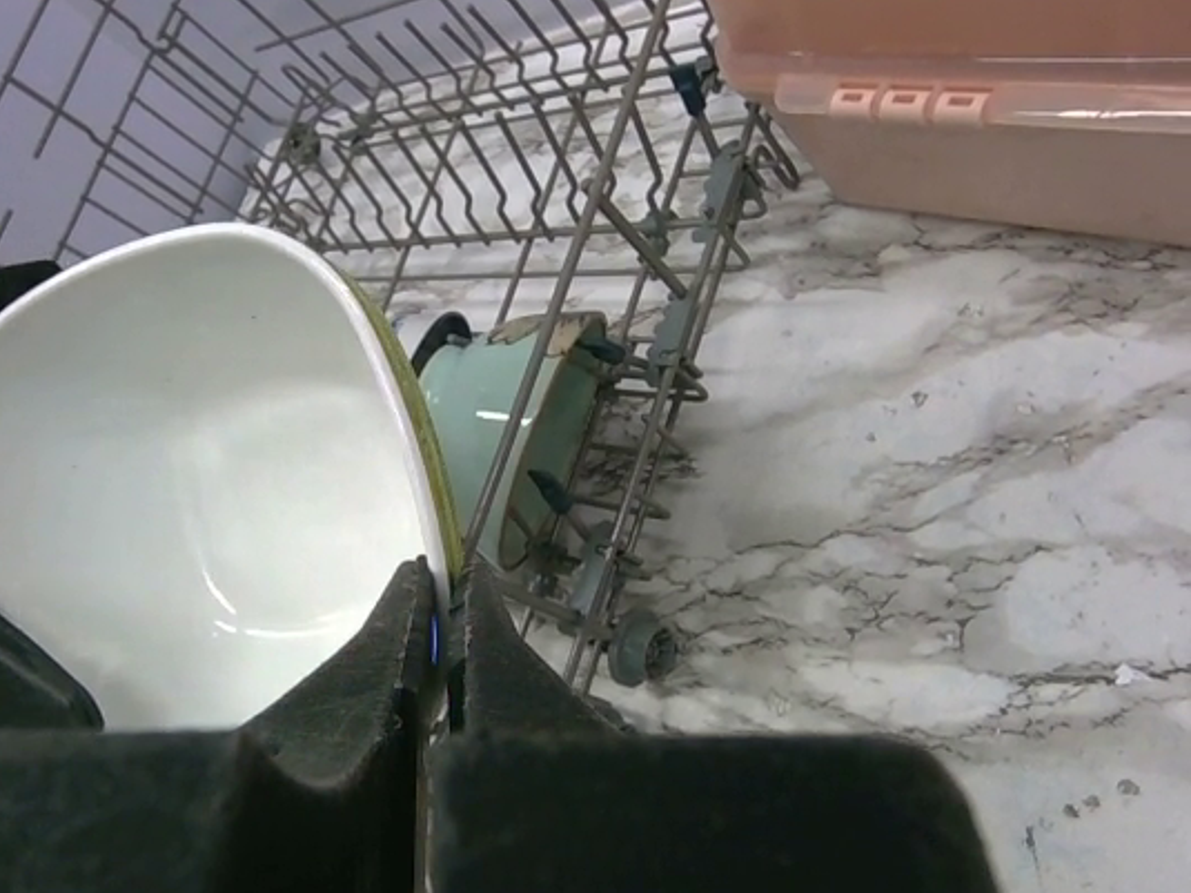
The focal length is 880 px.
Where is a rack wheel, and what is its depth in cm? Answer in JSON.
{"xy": [644, 655], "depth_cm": 37.8}
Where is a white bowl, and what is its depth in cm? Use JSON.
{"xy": [199, 455], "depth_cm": 19.0}
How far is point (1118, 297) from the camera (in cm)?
34.5
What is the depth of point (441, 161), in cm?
64.3
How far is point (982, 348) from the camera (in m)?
0.370
